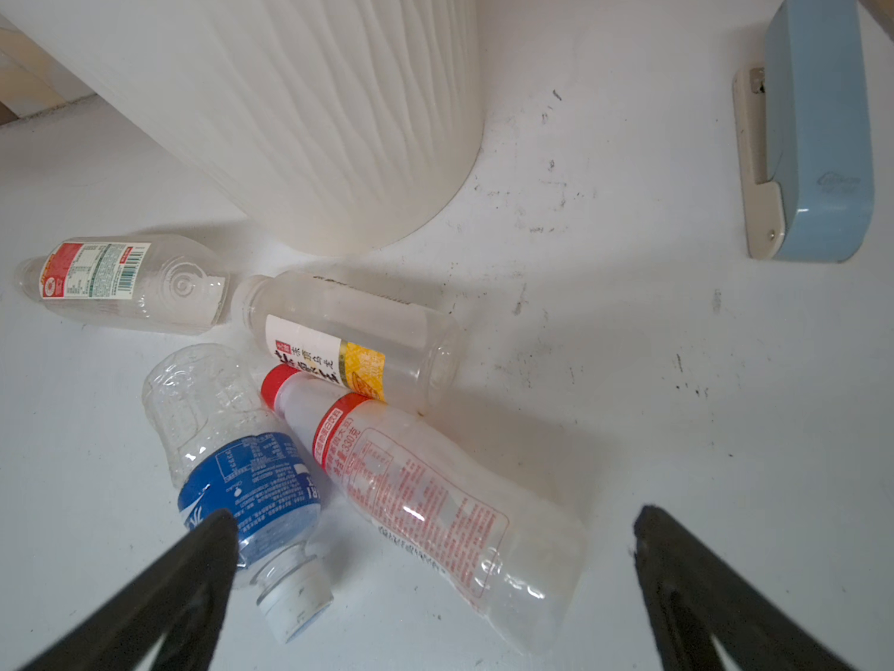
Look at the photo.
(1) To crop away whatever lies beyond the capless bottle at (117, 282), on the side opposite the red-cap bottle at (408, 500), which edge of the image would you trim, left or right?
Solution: Left.
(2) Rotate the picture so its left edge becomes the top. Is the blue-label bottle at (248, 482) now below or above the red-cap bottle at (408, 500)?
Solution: Above.
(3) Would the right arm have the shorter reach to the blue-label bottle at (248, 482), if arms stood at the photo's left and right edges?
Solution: No.
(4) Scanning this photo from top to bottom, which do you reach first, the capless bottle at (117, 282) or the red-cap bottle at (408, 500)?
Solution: The capless bottle.
